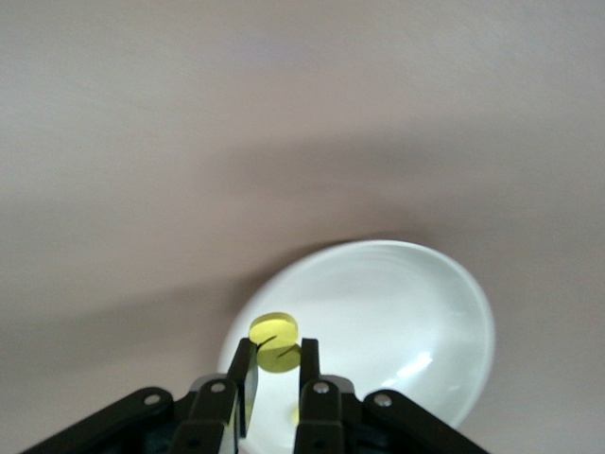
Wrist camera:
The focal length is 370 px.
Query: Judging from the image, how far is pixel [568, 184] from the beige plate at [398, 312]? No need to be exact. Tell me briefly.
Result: About 16 cm apart.
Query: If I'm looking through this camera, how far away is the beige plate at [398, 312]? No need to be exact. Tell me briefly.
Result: About 27 cm.
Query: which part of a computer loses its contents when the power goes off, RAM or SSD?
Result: RAM
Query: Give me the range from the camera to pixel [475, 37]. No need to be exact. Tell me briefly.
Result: Pixel [475, 37] sits about 23 cm away.
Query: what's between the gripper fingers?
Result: a small yellow object with rounded ends
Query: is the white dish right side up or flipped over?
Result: right side up
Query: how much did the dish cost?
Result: can't tell from the photo
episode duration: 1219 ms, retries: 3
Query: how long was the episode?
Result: 1219 ms
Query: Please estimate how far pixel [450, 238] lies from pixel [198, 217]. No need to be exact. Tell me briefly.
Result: roughly 18 cm
